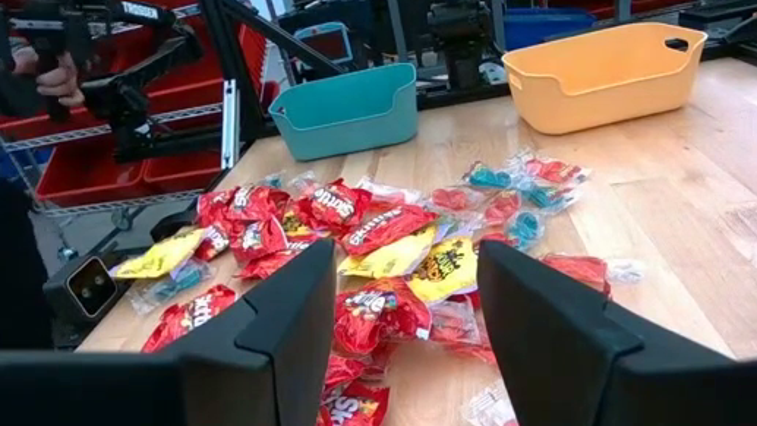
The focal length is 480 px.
If a gripper meant to grasp the rightmost of the yellow packet located at <169, 252> or the candy located at <381, 312> in the image slipped onto the other one, which did it end up grasping?
Answer: The yellow packet
In a horizontally flipped, selfie-style version of this photo, is the red packet located at <185, 316> on the left or right?
Answer: Right
Suppose a sound pulse were emitted from the camera. Which would it hit later, the yellow packet located at <169, 252> or the candy located at <381, 312>?
Answer: The yellow packet
If I exchange the positions of the candy located at <381, 312> and the red packet located at <185, 316>, which way does the red packet located at <185, 316> travel in this photo, right or left?
Answer: Right
Would the centre of the photo get closer to the yellow packet located at <169, 252> if the yellow packet located at <169, 252> were nudged slightly rightward?
Answer: Yes
